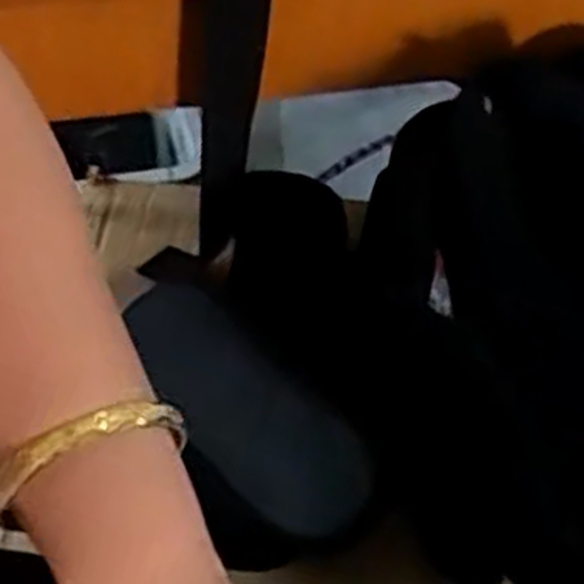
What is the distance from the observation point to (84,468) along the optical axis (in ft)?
0.947

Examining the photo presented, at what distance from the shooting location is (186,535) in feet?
0.962

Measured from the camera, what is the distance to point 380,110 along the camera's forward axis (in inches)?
44.91

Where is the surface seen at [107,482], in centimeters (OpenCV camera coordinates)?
(-4.9, 5.1, 28.7)

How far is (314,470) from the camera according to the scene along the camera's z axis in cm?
51.9

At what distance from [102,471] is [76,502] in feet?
0.034

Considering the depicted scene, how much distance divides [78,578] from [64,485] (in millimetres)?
25

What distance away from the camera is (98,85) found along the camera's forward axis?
558 millimetres

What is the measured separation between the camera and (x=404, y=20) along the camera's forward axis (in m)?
0.546

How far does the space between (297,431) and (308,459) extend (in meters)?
0.015

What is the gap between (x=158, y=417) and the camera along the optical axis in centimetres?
31.0

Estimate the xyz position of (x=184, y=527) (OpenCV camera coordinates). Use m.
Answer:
(-0.029, 0.065, 0.294)

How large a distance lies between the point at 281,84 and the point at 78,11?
120mm

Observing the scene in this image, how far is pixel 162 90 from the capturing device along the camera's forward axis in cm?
56.8

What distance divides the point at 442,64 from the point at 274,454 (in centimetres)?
23.9

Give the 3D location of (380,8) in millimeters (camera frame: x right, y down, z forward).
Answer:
(47, -149, 534)

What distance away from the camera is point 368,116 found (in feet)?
3.781
